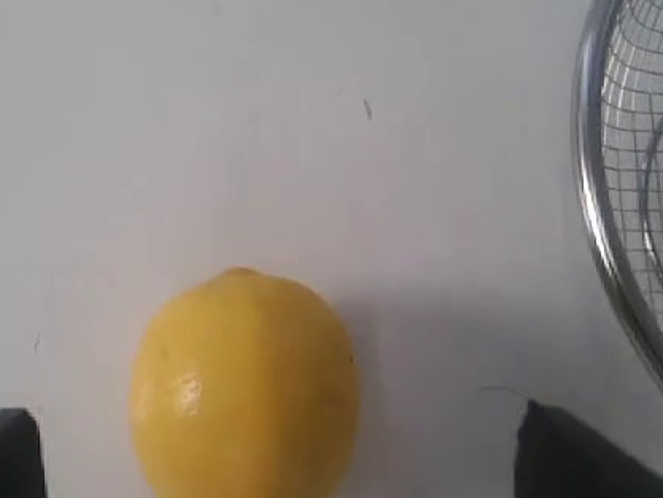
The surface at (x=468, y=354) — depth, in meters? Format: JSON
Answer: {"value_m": 0.241}
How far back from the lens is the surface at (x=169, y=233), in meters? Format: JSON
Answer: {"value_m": 0.230}
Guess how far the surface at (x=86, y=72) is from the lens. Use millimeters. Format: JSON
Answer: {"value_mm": 236}
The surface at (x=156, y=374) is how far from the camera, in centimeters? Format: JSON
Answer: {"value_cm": 18.5}
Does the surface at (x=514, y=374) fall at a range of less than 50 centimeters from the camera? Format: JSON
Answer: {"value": true}
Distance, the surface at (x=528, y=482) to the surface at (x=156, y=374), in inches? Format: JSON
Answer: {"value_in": 3.8}
